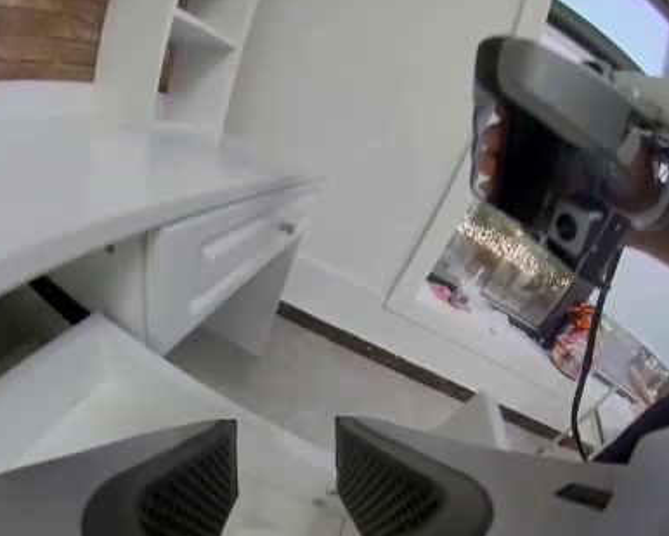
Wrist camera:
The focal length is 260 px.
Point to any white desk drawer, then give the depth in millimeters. (61, 405), 135 millimetres
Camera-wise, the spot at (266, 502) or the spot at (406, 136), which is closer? spot at (266, 502)
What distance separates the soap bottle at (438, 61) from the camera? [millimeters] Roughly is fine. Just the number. Not visible
